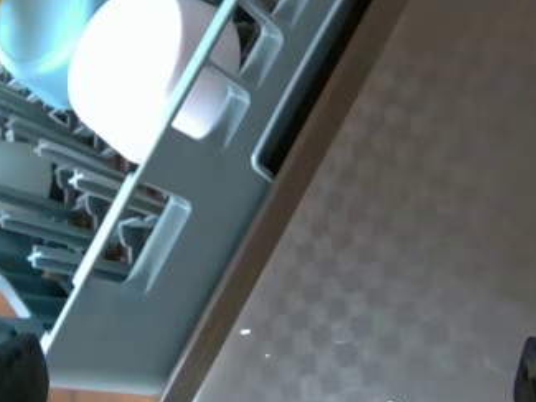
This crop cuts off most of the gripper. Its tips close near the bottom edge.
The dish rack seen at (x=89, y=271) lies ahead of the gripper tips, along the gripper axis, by 160 millimetres.
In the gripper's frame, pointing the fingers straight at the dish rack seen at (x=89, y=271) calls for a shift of 96 millimetres left and 82 millimetres down.
